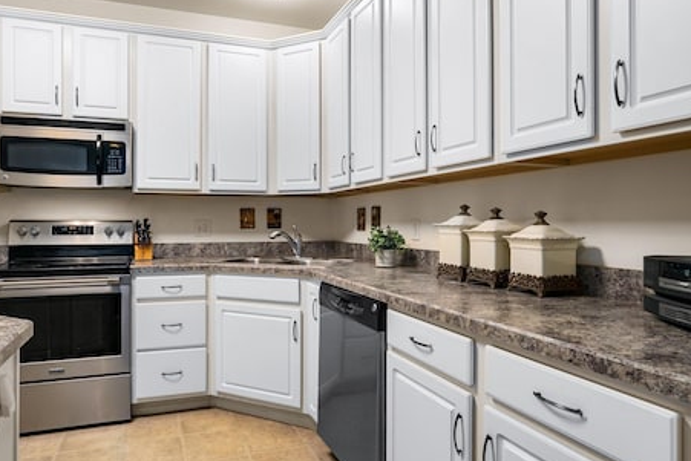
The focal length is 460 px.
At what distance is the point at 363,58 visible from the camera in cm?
247

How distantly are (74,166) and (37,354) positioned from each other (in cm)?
109

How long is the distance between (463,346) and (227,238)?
2336 mm

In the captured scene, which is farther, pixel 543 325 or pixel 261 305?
pixel 261 305

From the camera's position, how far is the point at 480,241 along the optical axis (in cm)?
186

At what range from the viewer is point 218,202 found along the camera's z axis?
3.28 metres

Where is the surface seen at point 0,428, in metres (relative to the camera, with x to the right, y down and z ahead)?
(-0.73, 0.42, 0.93)

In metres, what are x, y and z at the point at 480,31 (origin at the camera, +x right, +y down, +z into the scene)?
(0.47, -0.71, 1.65)

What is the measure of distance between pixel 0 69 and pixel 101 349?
173cm

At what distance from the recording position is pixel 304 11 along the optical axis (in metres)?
3.28

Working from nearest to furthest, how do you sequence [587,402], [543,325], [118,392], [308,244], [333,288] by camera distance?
1. [587,402]
2. [543,325]
3. [333,288]
4. [118,392]
5. [308,244]

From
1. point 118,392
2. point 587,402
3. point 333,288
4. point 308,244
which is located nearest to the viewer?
point 587,402

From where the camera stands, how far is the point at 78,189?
2.86 meters

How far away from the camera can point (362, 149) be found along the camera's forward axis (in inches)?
99.7

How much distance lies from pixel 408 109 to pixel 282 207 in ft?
5.28

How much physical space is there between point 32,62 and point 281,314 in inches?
82.2

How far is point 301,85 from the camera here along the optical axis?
2995mm

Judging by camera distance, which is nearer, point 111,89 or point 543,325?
point 543,325

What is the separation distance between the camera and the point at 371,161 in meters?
2.44

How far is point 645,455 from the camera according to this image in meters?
0.88

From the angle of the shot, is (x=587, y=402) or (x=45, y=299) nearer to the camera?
(x=587, y=402)

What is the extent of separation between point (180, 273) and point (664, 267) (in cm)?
227

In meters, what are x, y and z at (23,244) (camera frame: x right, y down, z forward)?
(-2.02, 0.09, 2.71)
